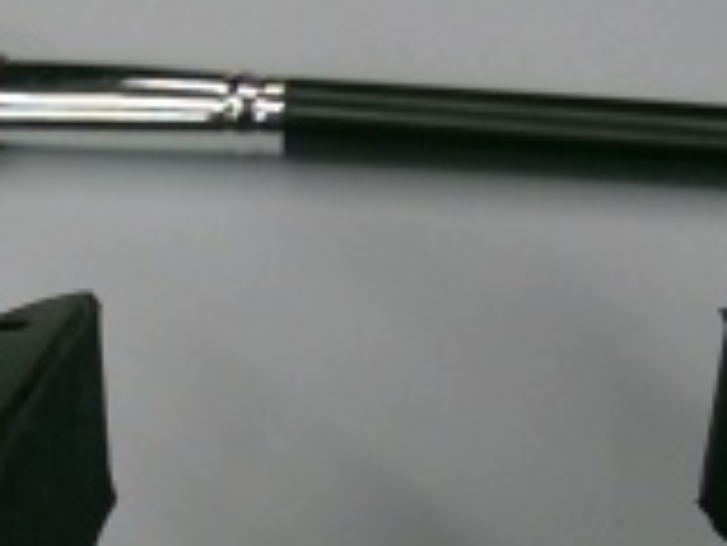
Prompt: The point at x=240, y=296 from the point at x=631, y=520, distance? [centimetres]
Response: 6.4 cm

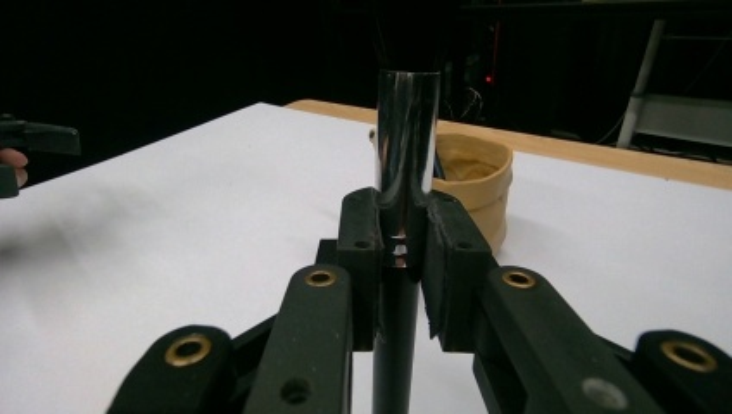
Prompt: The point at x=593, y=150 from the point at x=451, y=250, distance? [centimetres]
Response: 43.7 cm

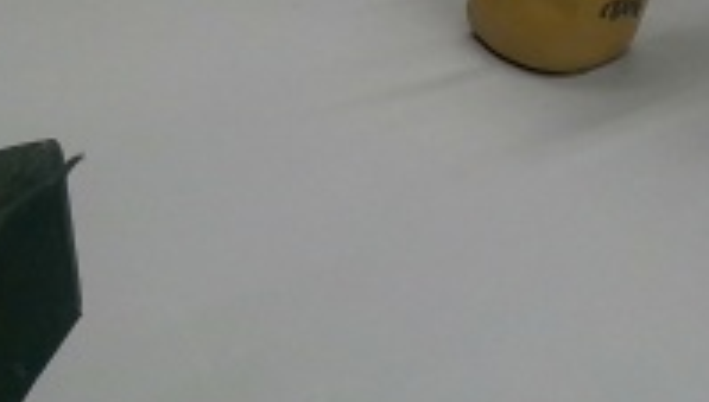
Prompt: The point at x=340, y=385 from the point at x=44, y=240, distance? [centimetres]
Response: 12.9 cm

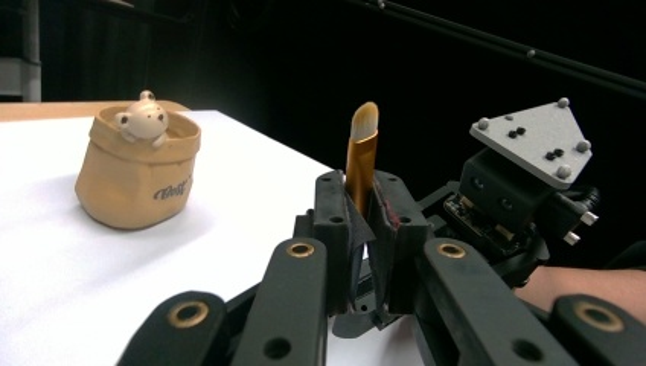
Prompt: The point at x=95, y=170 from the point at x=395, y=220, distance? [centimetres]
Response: 24.0 cm

